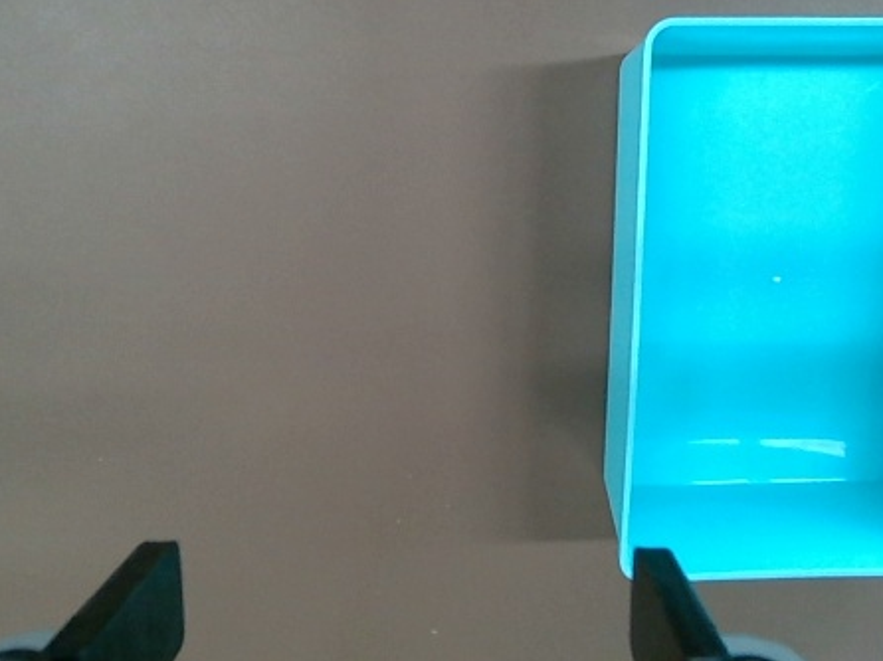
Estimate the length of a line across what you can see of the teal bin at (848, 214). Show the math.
Physical size ≈ 31.3 cm
Opposite edges: (836, 574), (859, 20)
Apparent size = sqrt((859 - 836)^2 + (574 - 20)^2) = 554 px
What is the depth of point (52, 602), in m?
0.568
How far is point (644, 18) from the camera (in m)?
0.481
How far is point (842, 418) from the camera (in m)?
0.541
